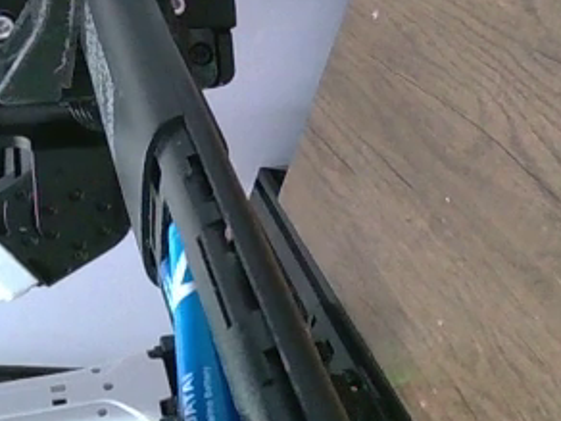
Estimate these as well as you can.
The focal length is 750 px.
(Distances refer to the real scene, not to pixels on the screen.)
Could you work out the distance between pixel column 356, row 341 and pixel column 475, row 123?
Approximately 19 cm
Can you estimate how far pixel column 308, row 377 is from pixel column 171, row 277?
Approximately 3 cm
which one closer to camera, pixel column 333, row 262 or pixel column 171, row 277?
Pixel column 171, row 277
